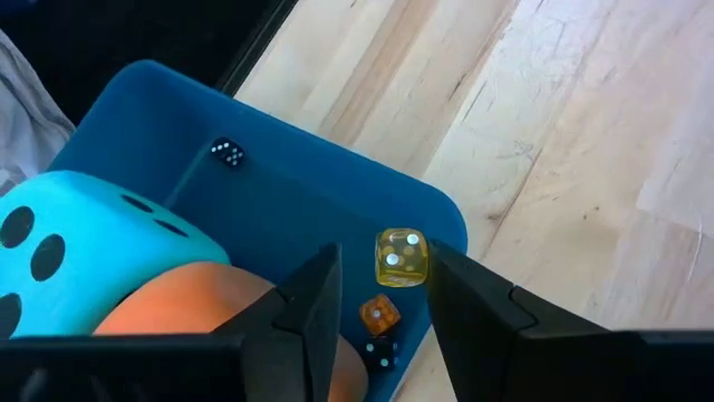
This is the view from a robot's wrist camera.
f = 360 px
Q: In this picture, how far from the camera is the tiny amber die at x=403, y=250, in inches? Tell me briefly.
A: It's 3.9 inches away.
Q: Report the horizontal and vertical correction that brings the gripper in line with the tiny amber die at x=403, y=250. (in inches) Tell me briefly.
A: That's 0.1 inches to the right and 0.3 inches up.
